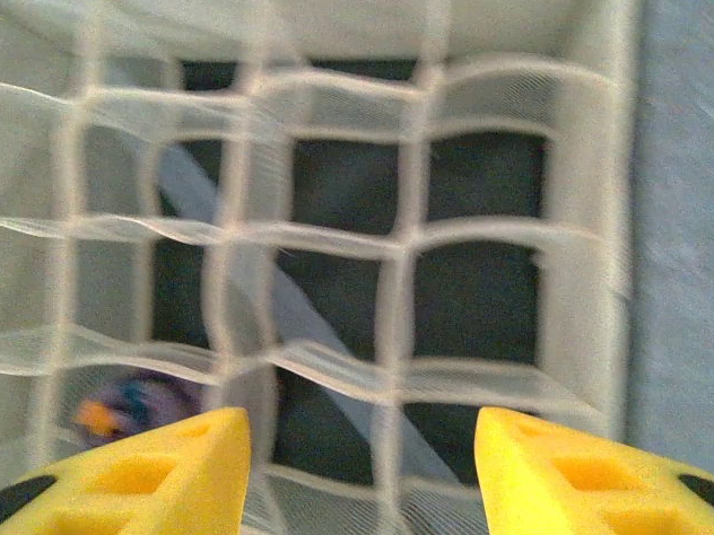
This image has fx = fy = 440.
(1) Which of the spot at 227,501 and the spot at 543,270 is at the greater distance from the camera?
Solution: the spot at 543,270
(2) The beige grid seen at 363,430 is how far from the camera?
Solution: 0.263 m
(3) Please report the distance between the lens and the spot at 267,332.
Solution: 0.274 m
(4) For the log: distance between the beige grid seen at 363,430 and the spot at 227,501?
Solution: 0.192 m
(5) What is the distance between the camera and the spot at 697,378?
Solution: 0.236 m
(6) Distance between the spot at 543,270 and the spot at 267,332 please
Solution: 0.168 m
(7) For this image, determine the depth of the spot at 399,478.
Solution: 0.258 m
